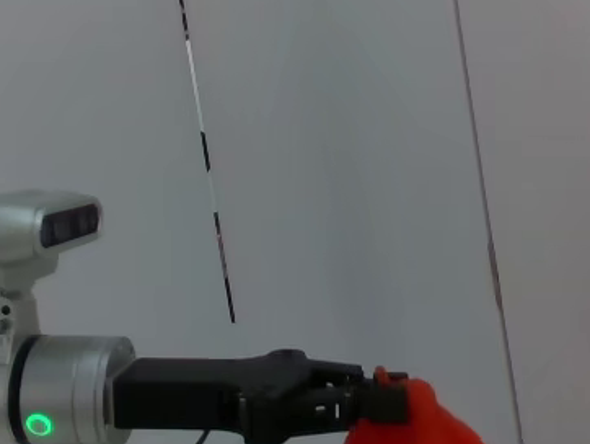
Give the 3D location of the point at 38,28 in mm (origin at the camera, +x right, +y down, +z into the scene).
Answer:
(-242, -183, 941)

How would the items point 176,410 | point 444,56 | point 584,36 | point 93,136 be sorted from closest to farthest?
point 176,410 < point 584,36 < point 444,56 < point 93,136

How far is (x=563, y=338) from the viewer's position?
0.65 metres

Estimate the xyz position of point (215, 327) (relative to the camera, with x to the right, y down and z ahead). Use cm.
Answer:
(-8.2, 10.9, 102.5)

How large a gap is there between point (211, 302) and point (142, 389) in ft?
1.75

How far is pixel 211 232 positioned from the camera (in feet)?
3.36

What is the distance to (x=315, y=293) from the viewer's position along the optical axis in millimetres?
897

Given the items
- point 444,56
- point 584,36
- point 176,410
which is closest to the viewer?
point 176,410

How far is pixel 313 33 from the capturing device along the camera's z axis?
83.2 cm

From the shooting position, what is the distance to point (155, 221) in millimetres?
994

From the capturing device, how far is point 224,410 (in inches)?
18.92

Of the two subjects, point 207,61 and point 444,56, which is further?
point 207,61

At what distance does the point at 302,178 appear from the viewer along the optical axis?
883 millimetres

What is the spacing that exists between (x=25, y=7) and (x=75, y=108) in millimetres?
103

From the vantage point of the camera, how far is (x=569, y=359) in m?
0.65

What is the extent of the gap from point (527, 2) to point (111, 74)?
0.48 m

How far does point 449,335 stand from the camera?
2.461ft

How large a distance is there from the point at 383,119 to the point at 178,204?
12.14 inches

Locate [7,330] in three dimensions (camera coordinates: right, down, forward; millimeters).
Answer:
(-144, 54, 504)

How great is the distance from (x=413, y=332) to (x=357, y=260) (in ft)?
0.27

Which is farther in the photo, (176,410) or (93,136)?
(93,136)

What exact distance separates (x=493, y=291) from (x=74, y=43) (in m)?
0.49

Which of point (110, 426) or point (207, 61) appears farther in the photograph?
point (207, 61)
